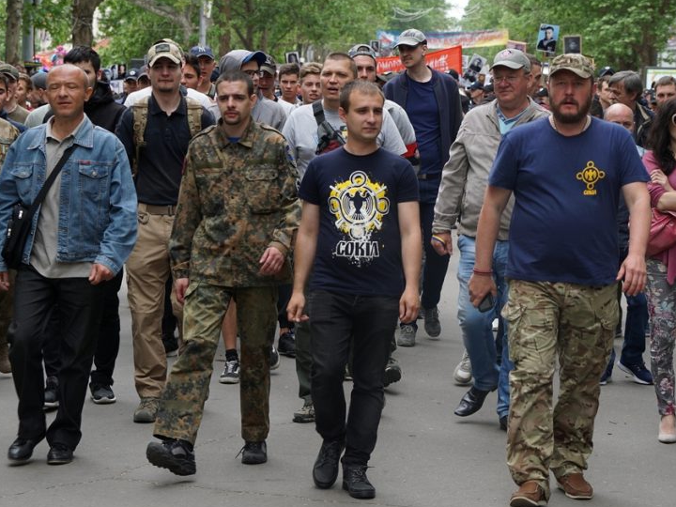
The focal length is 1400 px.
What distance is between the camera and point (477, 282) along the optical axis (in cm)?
664

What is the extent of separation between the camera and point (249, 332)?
7.03 meters

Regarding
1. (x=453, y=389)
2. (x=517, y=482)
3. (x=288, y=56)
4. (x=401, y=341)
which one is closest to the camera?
(x=517, y=482)

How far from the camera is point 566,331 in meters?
6.47

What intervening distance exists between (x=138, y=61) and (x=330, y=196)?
1858 centimetres

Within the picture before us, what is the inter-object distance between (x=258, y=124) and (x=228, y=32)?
1979 inches

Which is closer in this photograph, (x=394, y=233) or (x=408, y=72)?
(x=394, y=233)

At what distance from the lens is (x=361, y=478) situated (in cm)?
650

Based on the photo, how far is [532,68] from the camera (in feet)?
30.6

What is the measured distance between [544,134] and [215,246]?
67.9 inches

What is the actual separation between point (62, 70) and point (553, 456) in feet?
10.3

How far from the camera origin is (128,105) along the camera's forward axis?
853cm

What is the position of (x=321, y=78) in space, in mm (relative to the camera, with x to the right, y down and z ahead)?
(-102, -1088, 8708)

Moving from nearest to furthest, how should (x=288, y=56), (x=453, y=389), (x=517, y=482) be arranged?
1. (x=517, y=482)
2. (x=453, y=389)
3. (x=288, y=56)

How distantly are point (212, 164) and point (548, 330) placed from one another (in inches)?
74.0

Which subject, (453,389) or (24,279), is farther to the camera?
(453,389)

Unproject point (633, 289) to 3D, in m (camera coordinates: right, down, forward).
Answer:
(1.31, 0.16, 6.19)

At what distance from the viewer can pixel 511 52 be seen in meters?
7.94

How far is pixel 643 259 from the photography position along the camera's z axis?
6.26 m

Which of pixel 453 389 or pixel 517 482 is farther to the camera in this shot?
pixel 453 389

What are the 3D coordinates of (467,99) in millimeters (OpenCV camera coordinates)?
(1795, -2135, 19430)

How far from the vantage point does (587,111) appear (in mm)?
6398

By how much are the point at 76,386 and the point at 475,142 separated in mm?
2672
